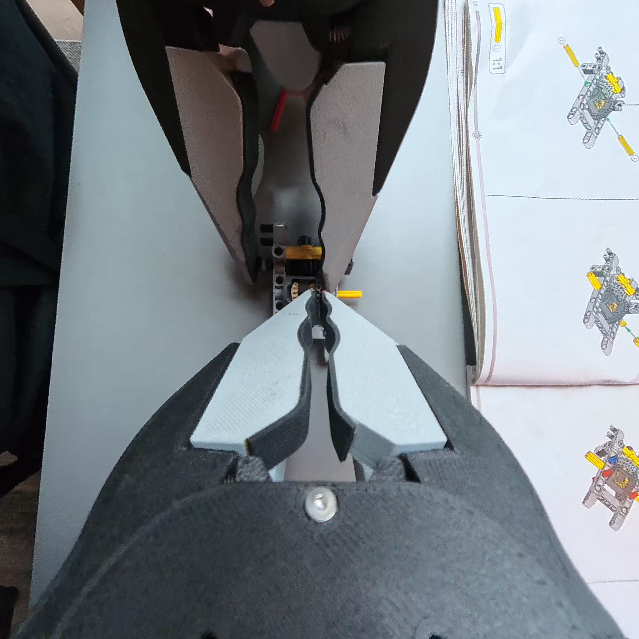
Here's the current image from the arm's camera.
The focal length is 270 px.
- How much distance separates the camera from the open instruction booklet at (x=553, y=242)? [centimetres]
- 16.9 cm
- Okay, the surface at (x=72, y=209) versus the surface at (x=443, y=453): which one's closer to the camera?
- the surface at (x=443, y=453)
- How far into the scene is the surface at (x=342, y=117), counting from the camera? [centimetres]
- 9.4 cm
